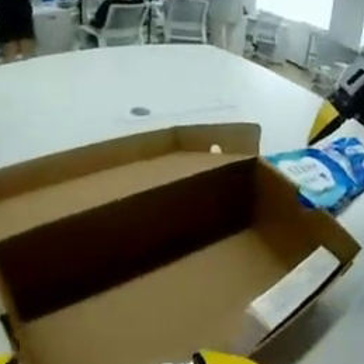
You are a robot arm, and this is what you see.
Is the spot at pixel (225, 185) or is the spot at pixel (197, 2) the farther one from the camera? spot at pixel (197, 2)
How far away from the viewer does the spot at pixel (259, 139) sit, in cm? 33.7
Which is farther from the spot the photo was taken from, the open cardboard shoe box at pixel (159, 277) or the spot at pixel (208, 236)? spot at pixel (208, 236)
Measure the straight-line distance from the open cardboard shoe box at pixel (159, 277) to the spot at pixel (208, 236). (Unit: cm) 8.2
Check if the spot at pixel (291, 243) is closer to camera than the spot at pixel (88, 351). No.
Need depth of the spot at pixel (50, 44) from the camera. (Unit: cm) 254.5
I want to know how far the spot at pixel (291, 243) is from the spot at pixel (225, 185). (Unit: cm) 10.0
